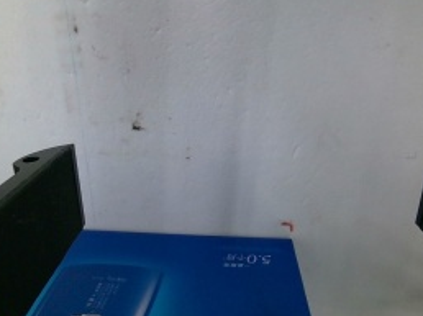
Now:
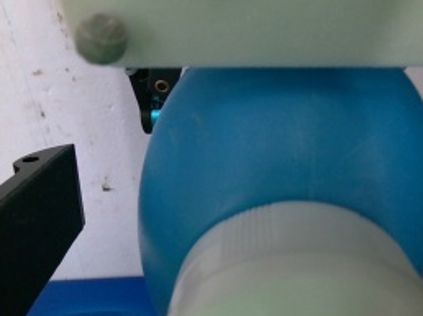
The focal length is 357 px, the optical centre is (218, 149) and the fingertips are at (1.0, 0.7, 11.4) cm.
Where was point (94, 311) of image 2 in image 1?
[110, 264]
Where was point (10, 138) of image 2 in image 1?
[33, 53]
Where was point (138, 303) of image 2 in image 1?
[161, 261]
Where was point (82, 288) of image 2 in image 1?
[94, 240]
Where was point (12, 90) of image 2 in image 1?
out of view
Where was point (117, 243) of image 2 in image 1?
[139, 192]
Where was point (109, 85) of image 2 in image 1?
[159, 4]
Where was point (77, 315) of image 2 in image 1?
[90, 266]
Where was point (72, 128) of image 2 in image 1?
[109, 50]
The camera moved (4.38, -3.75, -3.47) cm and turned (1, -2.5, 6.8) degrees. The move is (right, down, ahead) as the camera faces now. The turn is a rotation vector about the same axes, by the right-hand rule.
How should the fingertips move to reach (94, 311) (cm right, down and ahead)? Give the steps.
Same point in image 1: (110, 264)
Lens distortion: small
Corrected for the turn = (110, 264) rotated by (-1, 2.5, -6.8) degrees = (141, 281)
Parallax in x = 141 - 94 = 47 px
Pixels from centre = 141 - 218 = -77 px
Depth = (focal length * move right - pixels from centre * move ahead) / parallax = (357 * 4.38 - (-77) * (-3.47)) / 47 = (1563.66 - 267.19) / 47 = 1296.47 / 47 = 27.6 cm
Right of the camera ~ -9.7 cm
Down from the camera ~ 12.7 cm
From the fingertips = (right, down, depth) - fingertips = (-9.7, 12.7, 27.6) - (1.0, 0.7, 11.4) = (-10.7, 12.0, 16.2) cm
Is that point where the fingertips would close? no
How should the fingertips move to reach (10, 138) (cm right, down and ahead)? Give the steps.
Same point in image 1: (33, 53)
Lens distortion: small
Corrected for the turn = (33, 53) rotated by (-1, 2.5, -6.8) degrees = (44, 83)
Parallax in y = 83 - 138 = -55 px
Pixels from centre = 83 - 149 = -66 px
Depth = (focal length * move down - pixels from centre * move ahead) / parallax = (357 * (-3.75) - (-66) * (-3.47)) / (-55) = (-1338.75 - 229.02) / (-55) = -1567.77 / (-55) = 28.5 cm
Right of the camera = (x - centre x) * depth / focal length = (10 - 218) * 28.5 / 357 = -16.6 cm
Down from the camera = (y - centre y) * depth / focal length = (138 - 149) * 28.5 / 357 = -0.9 cm
From the fingertips = (right, down, depth) - fingertips = (-16.6, -0.9, 28.5) - (1.0, 0.7, 11.4) = (-17.6, -1.6, 17.1) cm
Is that point where the fingertips would close? no
